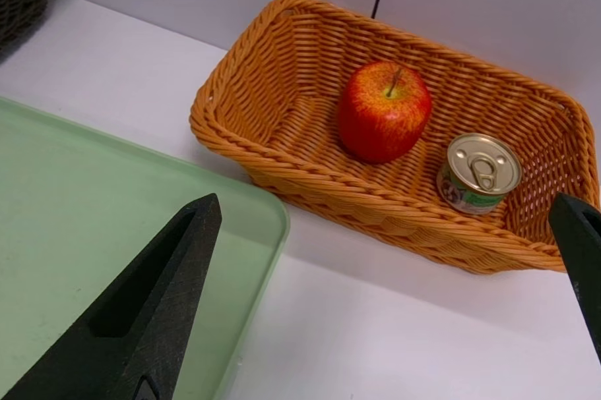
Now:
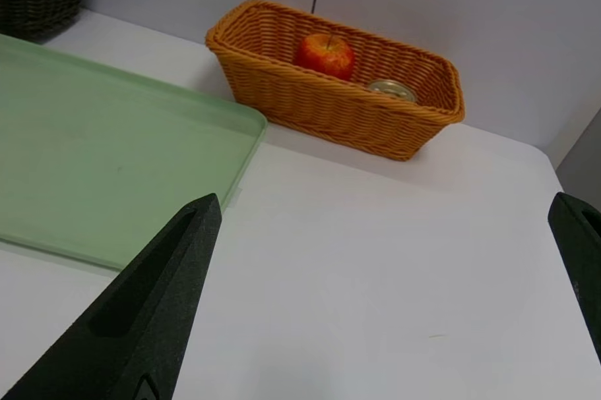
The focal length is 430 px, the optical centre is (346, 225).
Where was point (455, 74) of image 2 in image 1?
[589, 134]
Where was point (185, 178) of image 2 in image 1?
hidden
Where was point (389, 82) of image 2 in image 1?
[479, 136]
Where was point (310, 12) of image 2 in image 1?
[370, 15]
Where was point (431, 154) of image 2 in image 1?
hidden
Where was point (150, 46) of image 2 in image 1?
[143, 58]
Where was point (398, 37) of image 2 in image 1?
[502, 60]
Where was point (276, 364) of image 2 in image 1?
out of view
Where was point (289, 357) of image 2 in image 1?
out of view
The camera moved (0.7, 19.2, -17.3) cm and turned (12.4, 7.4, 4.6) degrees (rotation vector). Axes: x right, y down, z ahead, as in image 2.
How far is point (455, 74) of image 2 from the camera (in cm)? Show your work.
In image 1: (589, 134)
Lens distortion: small
Without the rotation = (589, 134) rotated by (-12.4, -7.4, -4.6) degrees = (512, 216)
Shift in y = 216 - 74 = 142 px
Pixels from centre = 216 - 225 = -9 px
Depth = (focal length · move down - pixels from centre · move ahead) / shift = (430 · 19.2 - (-9) · (-17.3)) / 142 = (8256 - 155.7) / 142 = 8100.3 / 142 = 57.0 cm
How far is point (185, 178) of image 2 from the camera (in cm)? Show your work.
In image 1: hidden, so can't triangulate
Estimated depth ≈ 40.8 cm
